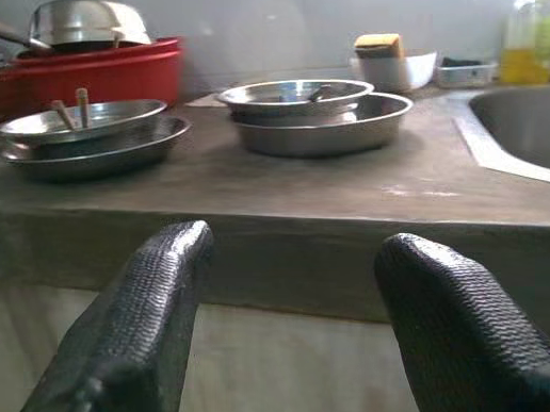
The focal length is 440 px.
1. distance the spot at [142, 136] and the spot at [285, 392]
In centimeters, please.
~26.0cm.
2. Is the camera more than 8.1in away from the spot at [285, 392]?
Yes.
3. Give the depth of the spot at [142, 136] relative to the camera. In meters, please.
~0.396m.
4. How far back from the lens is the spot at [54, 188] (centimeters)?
~37.3cm.
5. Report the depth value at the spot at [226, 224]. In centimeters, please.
~29.1cm.
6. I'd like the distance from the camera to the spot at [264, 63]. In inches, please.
~31.9in.
